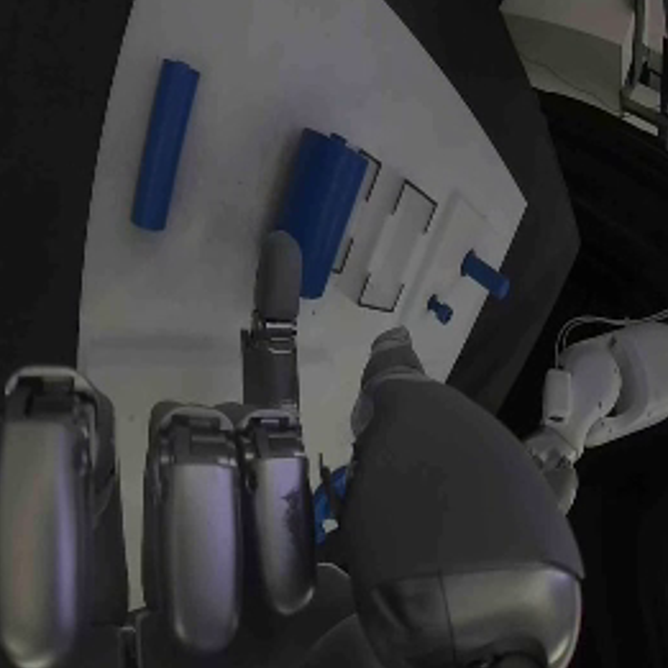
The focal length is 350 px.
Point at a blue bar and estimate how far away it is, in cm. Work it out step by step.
Position in the image: (177, 83)
Opposite edges: (144, 229), (182, 61)
Size in pixels = √((182 − 144)² + (229 − 61)²) = 172 px
True size ≈ 5.2 cm
Depth = focal length × true size / size in pixels = 350 × 5.2 / 172 = 10.6 cm
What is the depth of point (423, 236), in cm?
23.8
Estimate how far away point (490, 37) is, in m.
0.186
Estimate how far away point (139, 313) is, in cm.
15.3
